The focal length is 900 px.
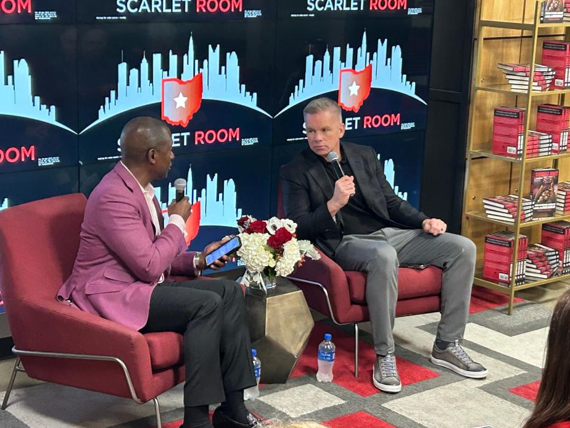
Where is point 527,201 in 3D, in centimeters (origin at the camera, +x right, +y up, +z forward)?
(158, 8, 582)

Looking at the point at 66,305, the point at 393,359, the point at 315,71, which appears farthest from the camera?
the point at 315,71

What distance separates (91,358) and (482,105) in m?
3.41

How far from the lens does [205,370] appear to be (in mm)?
3703

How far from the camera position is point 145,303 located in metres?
3.76

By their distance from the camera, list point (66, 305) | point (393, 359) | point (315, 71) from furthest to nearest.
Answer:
point (315, 71)
point (393, 359)
point (66, 305)

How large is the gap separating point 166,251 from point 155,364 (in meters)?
0.48

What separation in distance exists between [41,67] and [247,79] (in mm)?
1245

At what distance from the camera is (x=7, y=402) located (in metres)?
4.19

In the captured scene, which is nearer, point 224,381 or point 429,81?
point 224,381

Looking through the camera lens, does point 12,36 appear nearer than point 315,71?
Yes

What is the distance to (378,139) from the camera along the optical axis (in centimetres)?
584

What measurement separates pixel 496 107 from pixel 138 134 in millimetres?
2830

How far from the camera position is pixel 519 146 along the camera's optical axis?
18.7ft

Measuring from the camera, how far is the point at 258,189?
536cm

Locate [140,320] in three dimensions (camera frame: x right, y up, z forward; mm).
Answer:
(-604, -445, 3756)

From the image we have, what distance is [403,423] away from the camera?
4.09 metres

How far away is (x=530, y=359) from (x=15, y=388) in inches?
108

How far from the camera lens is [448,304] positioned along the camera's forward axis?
15.6 feet

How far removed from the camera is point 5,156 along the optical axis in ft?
14.3

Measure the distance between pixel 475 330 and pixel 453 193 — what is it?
111 centimetres

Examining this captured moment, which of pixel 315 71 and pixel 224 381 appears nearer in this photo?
pixel 224 381

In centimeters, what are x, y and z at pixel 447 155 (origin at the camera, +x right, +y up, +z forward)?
(111, 40, 613)
